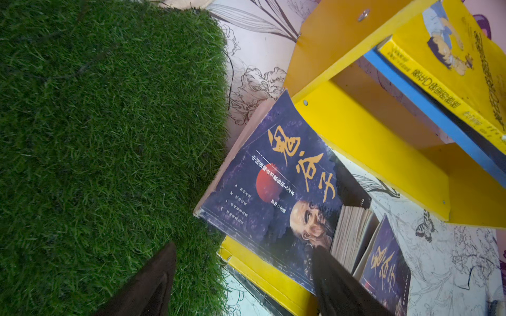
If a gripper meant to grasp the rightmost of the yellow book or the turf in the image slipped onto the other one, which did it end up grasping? the turf
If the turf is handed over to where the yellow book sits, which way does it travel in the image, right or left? right
